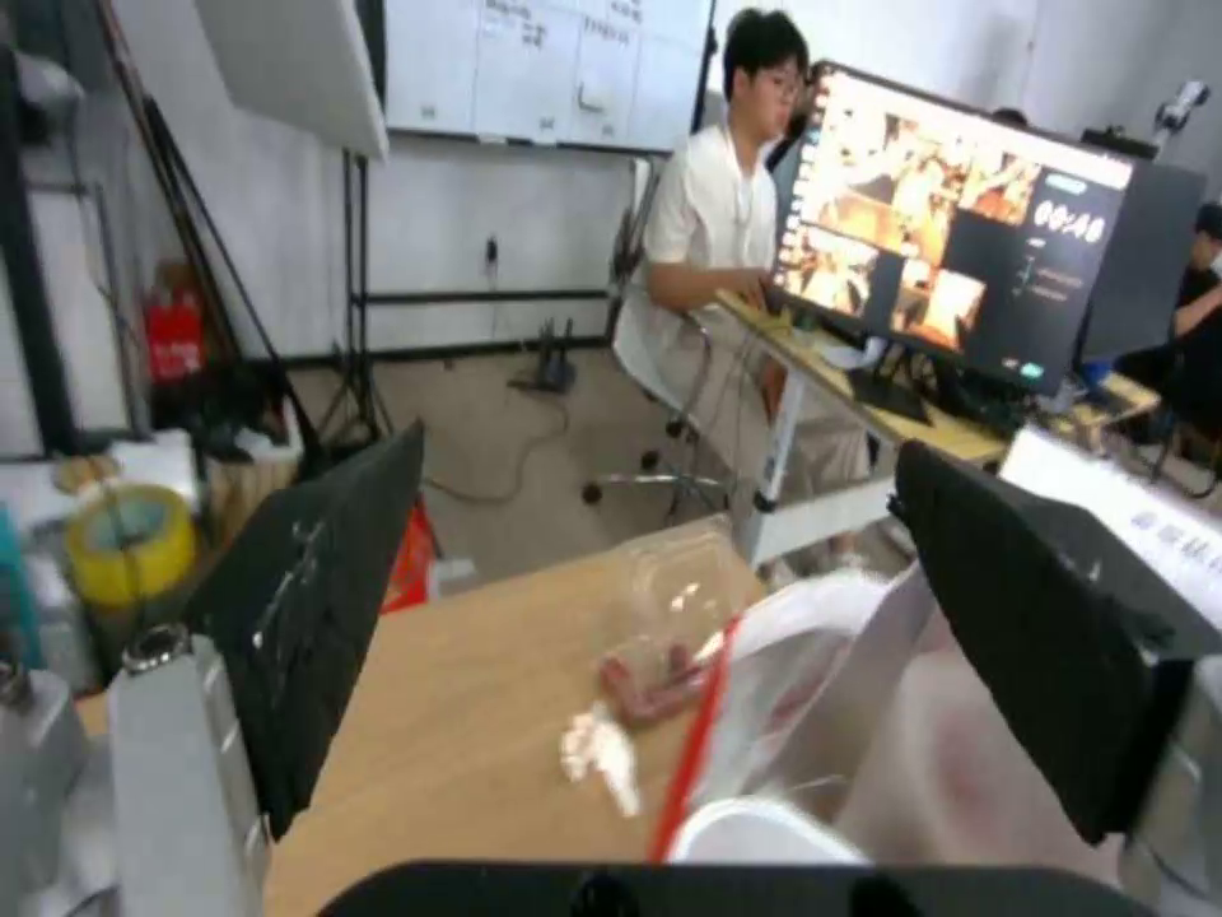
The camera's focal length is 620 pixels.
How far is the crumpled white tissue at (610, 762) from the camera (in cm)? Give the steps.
Actual size ~ 5.6 cm
Edges: (575, 783), (633, 749)
Apparent size = sqrt((633 - 575)**2 + (783 - 749)**2) = 67 px
Depth = focal length * actual size / apparent size = 620 * 5.6 / 67 = 51.8 cm
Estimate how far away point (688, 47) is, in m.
2.899
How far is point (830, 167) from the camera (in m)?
1.260
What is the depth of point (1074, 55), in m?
4.195
